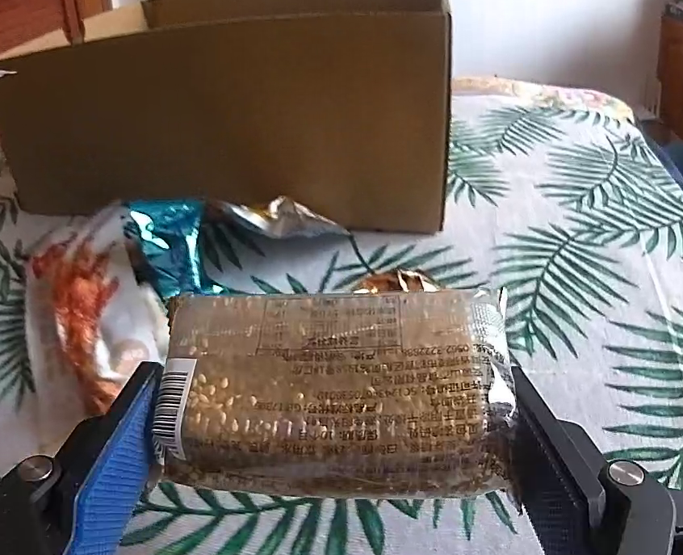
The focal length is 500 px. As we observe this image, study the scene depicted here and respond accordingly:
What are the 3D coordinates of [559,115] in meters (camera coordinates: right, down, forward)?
(0.204, -0.147, 0.412)

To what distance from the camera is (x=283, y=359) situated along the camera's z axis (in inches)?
4.19

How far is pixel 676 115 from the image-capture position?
159.5cm

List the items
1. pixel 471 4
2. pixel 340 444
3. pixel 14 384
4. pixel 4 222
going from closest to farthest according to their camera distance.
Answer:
pixel 340 444, pixel 14 384, pixel 4 222, pixel 471 4

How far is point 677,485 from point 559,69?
6.970 ft

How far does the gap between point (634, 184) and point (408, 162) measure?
18.7 centimetres

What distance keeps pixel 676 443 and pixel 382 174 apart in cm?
19.0

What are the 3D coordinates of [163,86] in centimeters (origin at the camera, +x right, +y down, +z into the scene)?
(-9.4, -10.0, 23.8)

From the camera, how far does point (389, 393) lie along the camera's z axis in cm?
9.9

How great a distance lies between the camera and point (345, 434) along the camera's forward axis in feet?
0.311

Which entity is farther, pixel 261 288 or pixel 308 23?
pixel 261 288

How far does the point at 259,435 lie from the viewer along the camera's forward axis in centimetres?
9.6

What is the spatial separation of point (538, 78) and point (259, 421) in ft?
7.160

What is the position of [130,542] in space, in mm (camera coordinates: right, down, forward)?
(-69, 90, 138)

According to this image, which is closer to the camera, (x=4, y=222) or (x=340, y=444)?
(x=340, y=444)

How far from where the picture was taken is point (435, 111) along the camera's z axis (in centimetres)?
22.7

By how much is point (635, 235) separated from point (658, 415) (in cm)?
13.4

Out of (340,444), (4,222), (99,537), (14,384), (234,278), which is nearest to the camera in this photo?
(99,537)

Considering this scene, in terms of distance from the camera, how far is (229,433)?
96mm

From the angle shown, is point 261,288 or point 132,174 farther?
point 132,174

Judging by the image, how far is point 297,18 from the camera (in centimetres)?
20.6

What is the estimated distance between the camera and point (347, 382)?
102 mm

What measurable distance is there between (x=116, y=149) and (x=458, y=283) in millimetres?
209
